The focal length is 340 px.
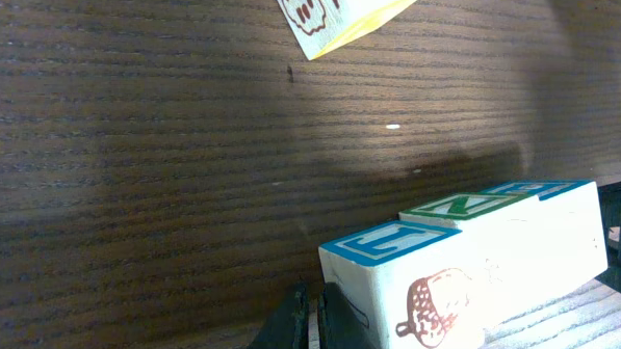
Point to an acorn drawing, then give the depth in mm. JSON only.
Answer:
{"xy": [431, 303], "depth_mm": 81}

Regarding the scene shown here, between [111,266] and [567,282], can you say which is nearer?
[111,266]

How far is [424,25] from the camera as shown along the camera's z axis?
0.122 m

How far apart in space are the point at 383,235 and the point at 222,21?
75 millimetres

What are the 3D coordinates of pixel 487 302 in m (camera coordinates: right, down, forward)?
(0.048, 0.035, 0.090)

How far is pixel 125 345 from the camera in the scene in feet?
0.263

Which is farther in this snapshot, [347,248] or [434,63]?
[434,63]

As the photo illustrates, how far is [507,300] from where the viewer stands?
0.094 m

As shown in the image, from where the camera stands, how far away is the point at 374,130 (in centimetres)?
11.1

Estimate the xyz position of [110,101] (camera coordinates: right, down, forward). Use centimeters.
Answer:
(-4.8, -1.8, 8.1)

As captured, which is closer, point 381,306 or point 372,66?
point 381,306

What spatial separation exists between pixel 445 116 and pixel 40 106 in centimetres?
12.1

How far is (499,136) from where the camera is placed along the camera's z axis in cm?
13.6

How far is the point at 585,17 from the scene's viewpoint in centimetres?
16.4

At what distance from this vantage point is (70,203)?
0.077m

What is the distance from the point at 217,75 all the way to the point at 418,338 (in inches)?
3.32

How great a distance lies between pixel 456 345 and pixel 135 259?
0.272ft

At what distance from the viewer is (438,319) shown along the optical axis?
8.2 cm
